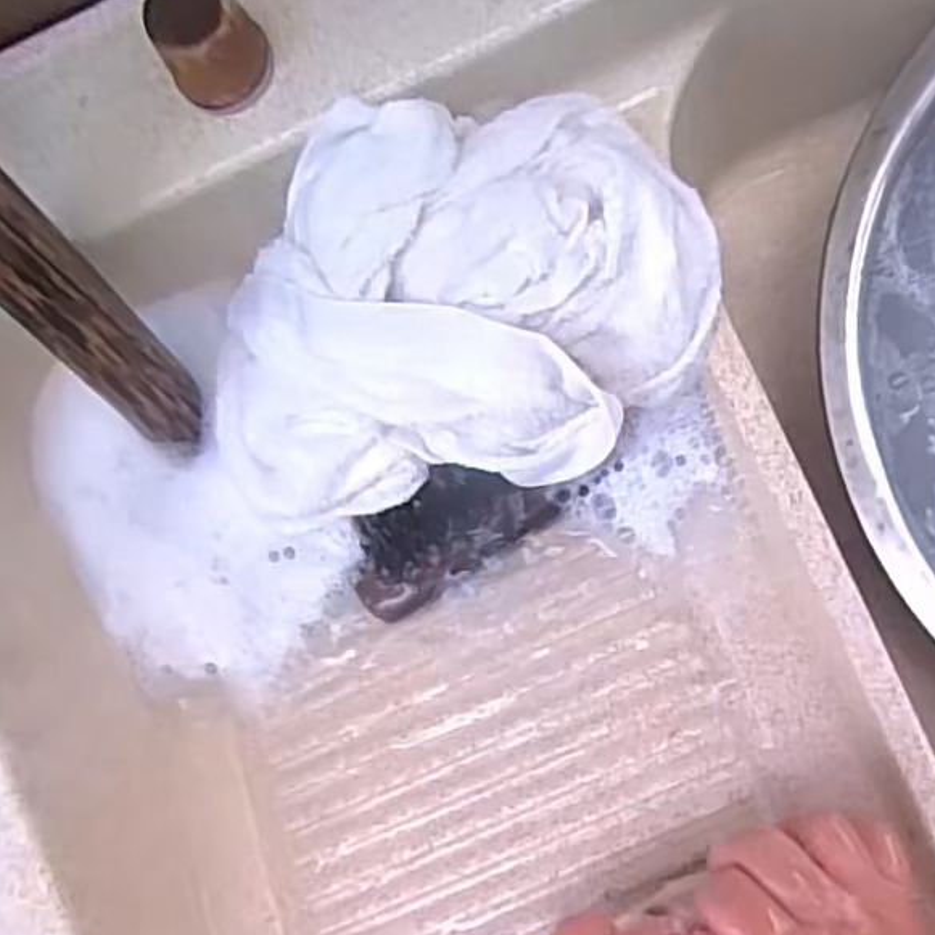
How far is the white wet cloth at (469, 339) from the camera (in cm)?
41.3
